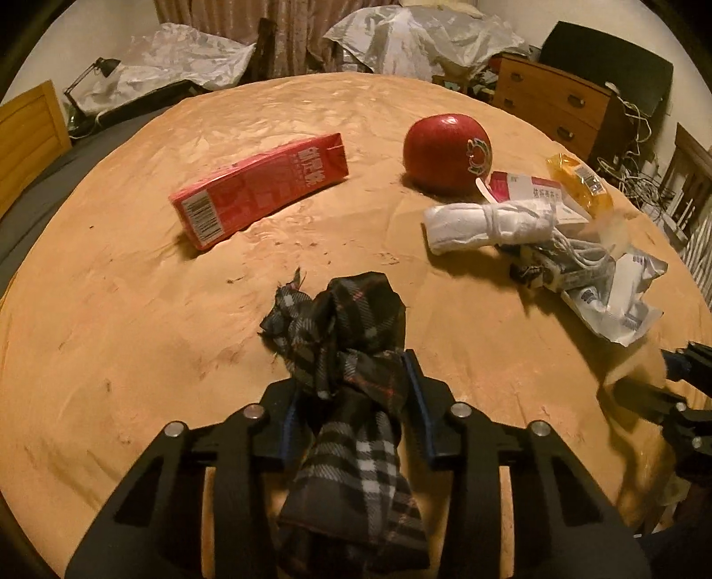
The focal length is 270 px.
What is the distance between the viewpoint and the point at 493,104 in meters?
1.21

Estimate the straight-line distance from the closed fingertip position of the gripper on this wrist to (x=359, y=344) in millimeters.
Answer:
37

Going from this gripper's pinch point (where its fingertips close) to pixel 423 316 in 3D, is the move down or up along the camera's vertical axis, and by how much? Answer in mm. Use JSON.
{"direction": "up", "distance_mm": 24}

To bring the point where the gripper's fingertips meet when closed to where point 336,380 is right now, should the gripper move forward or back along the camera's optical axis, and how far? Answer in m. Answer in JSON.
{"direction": "back", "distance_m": 0.039}

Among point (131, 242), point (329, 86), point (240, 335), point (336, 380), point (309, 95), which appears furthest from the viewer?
point (329, 86)

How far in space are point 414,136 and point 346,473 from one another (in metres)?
0.20

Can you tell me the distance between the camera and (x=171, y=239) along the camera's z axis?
0.521 feet

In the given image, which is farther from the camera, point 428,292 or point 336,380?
point 428,292

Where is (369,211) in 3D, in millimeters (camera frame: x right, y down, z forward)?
(7, -54, 174)

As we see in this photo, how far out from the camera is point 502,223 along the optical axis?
0.13 meters

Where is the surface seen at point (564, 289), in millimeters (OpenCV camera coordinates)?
(122, -2, 129)

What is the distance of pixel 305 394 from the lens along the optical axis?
3.62 inches

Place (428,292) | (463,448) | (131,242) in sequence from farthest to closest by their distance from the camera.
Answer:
(131,242) → (428,292) → (463,448)

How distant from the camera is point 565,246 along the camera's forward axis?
0.12 meters

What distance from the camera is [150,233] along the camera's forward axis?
16.5 centimetres

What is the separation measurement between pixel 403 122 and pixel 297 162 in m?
0.29

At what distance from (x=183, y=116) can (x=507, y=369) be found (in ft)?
2.67

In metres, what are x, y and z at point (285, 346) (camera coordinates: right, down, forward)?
(-0.031, 0.022, 0.110)

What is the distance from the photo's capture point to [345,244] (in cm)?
15.4

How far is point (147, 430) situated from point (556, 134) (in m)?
1.51

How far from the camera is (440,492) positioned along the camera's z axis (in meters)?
0.08

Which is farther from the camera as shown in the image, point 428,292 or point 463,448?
point 428,292

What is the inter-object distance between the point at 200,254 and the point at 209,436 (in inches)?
4.57

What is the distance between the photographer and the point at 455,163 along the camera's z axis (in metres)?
0.17

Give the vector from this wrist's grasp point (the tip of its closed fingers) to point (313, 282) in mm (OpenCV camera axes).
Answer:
(-23, -40, 4)

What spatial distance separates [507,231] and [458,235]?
2.8 centimetres

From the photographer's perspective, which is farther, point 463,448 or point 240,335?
point 240,335
